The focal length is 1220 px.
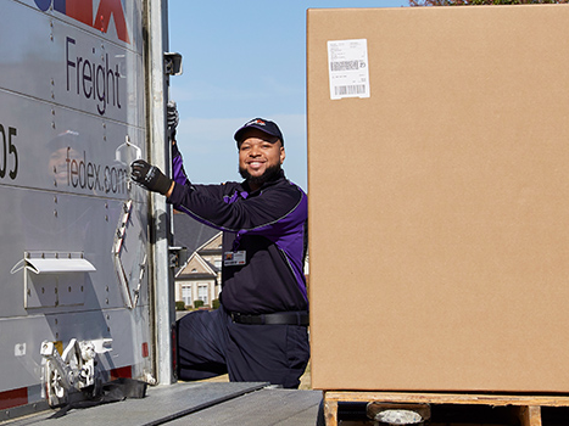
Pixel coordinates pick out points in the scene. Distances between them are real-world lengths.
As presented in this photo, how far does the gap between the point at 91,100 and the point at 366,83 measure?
4.60 ft

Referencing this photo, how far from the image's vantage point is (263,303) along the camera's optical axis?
5.37m

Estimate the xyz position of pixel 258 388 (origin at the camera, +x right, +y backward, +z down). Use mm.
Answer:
(-100, -4782, 684)

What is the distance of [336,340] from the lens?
3210mm

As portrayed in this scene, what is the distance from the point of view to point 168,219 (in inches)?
193

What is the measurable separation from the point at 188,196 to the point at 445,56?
177 centimetres

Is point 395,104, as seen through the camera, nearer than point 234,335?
Yes

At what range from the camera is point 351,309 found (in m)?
3.20

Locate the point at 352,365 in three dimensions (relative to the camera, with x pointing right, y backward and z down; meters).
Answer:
(0.17, -3.20, 0.39)

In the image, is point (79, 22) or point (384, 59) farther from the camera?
point (79, 22)

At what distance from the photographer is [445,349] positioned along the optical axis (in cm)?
319

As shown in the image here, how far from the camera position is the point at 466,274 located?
317 centimetres

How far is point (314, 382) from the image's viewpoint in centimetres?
320

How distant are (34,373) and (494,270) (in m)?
1.43

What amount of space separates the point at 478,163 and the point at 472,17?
383mm

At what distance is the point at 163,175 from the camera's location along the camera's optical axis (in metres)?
4.60

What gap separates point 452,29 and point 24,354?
156 cm

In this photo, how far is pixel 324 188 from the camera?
10.5 feet

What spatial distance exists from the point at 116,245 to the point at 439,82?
1639mm

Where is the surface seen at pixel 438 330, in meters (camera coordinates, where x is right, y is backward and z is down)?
(0.38, -3.19, 0.30)

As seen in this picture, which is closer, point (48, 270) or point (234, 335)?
point (48, 270)

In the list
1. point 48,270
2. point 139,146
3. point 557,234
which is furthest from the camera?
point 139,146

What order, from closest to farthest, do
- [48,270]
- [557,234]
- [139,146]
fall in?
[557,234]
[48,270]
[139,146]
